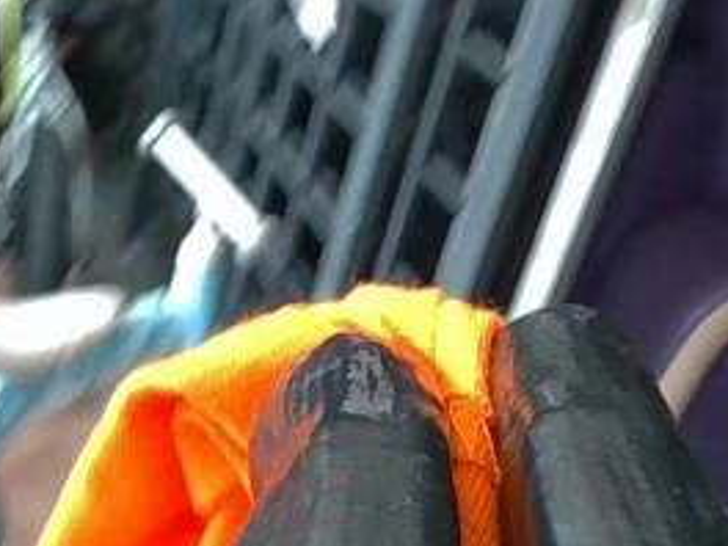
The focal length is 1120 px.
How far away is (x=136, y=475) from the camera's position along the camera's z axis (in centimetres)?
10.2

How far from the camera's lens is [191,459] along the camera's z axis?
99mm

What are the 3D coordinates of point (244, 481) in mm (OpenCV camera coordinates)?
(-10, 18, 96)

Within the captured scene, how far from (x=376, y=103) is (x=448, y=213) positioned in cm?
13.6

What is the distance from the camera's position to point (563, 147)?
1126mm

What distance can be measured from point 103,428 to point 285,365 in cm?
2.2

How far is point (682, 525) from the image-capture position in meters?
0.066

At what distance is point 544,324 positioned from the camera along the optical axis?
0.296 ft

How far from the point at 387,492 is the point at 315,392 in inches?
0.63

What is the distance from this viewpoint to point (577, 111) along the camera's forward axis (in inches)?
43.99

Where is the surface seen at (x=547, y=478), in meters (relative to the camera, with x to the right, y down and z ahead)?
(0.012, 0.013, 0.072)

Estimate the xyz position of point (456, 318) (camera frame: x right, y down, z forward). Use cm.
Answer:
(0.8, 0.4, 9.9)

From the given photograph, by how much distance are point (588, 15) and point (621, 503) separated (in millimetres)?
1057

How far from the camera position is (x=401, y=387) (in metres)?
0.083

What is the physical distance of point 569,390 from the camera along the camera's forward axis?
3.08 inches

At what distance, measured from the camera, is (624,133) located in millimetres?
1116
